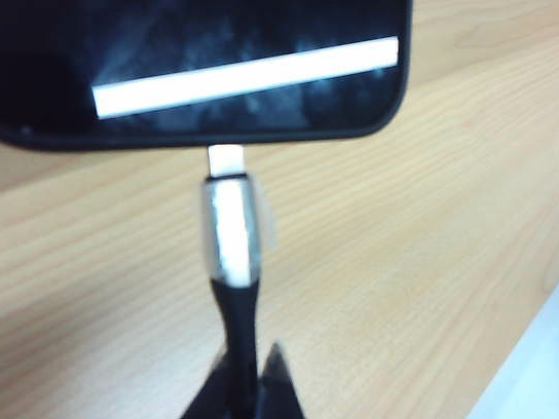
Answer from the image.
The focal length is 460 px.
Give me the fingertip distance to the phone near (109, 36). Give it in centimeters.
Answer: 6.6
